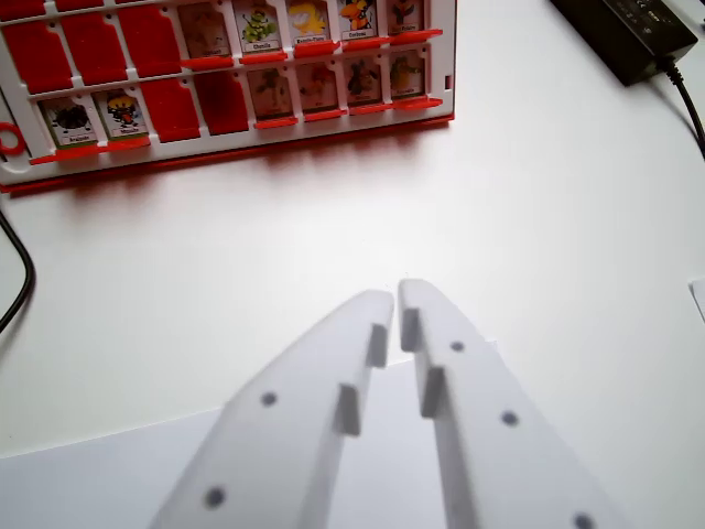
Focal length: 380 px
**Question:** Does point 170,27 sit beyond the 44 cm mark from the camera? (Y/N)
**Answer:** N.

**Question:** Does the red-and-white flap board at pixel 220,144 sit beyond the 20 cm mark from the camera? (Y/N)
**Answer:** Y.

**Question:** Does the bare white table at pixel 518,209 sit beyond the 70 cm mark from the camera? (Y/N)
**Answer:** N.

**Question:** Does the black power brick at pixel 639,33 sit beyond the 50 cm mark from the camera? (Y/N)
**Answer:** N.

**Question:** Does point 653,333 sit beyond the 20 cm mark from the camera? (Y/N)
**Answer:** Y.

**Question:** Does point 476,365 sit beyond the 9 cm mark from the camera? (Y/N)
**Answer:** N.

